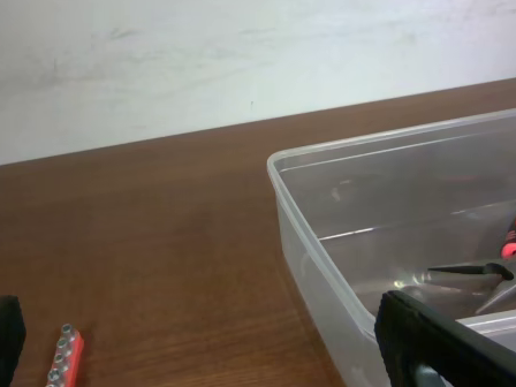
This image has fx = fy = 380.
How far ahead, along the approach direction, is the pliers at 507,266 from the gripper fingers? The pliers at 507,266 is 6.2 in ahead.
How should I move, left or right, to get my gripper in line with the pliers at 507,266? For the pliers at 507,266, it's right.
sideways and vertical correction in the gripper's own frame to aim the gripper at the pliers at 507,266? The gripper should go 9.3 in to the right and 4.5 in down.
